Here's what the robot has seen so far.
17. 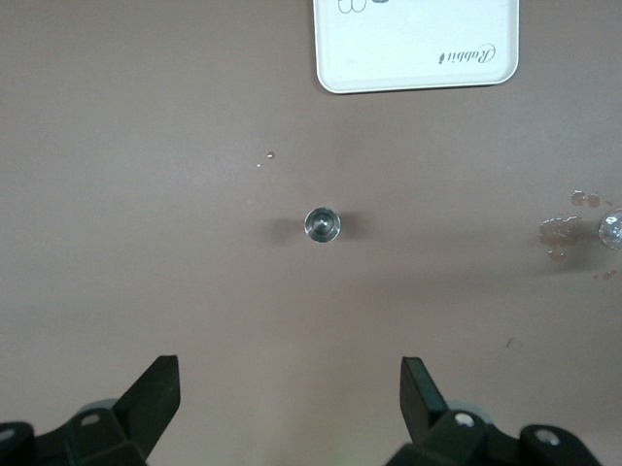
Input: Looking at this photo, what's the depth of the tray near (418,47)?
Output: 57.7 cm
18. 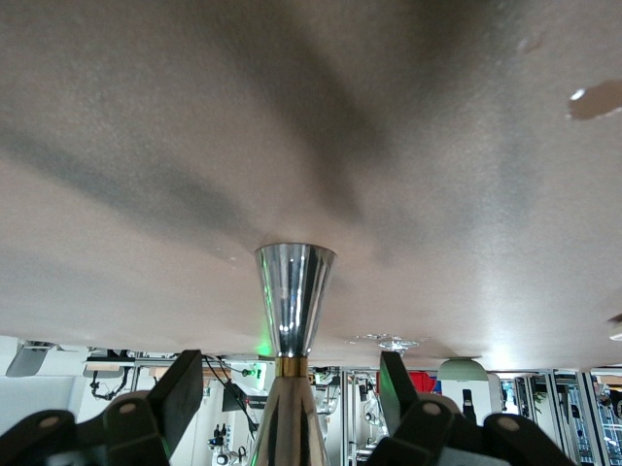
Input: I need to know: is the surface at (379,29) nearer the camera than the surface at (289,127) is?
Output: yes
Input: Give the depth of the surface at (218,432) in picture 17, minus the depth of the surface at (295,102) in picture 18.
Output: 58.5 cm
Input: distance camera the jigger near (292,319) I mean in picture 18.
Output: 16.9 cm
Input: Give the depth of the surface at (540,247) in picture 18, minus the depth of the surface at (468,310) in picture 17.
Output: -46.4 cm
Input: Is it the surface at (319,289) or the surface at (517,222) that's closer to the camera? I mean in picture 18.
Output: the surface at (517,222)
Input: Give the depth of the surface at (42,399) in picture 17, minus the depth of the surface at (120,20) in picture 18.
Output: 60.4 cm
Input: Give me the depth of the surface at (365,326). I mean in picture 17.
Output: 63.7 cm
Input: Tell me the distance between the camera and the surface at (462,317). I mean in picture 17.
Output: 63.2 cm
